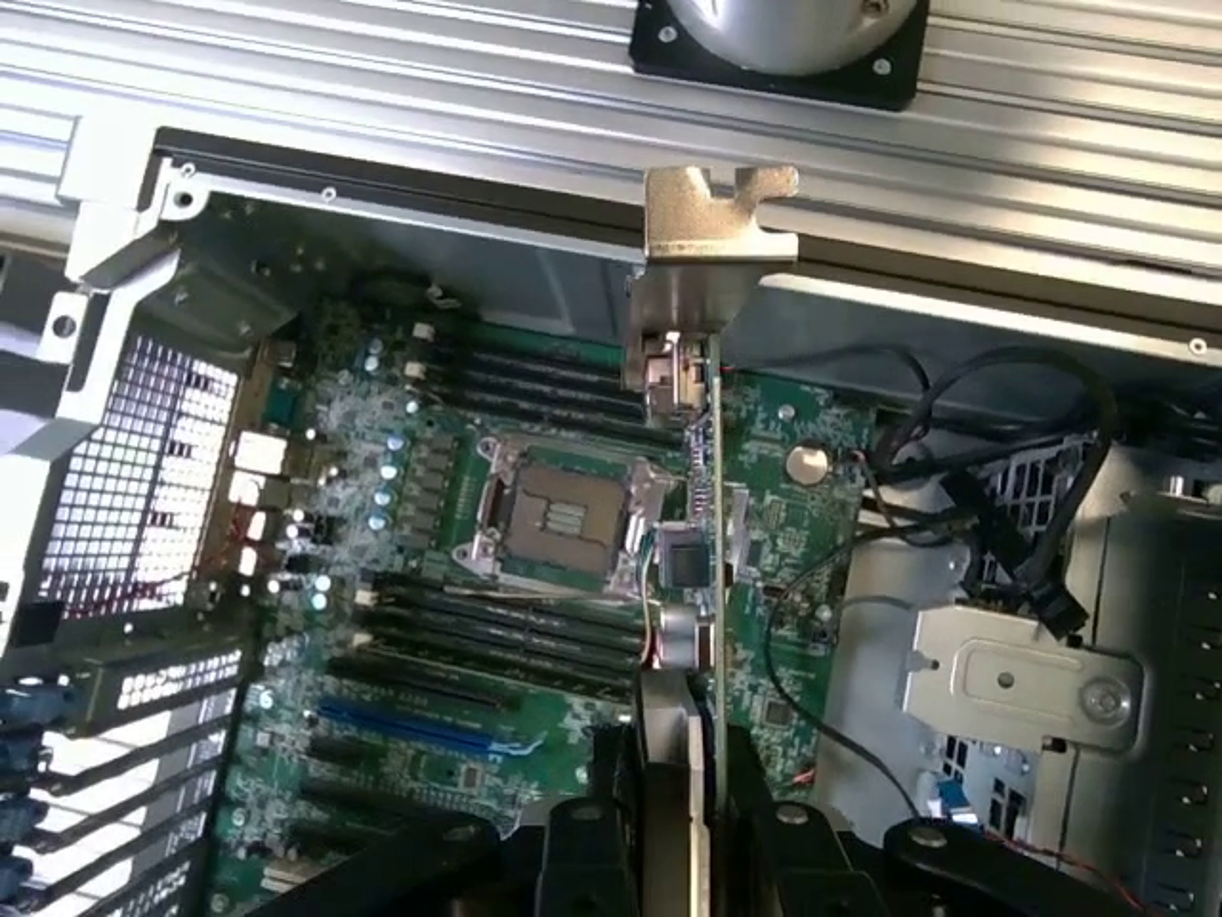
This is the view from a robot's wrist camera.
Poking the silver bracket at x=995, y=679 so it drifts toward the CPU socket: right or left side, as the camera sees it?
Right

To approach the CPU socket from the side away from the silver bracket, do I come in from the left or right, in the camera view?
Left

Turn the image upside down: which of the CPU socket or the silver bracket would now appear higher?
The silver bracket

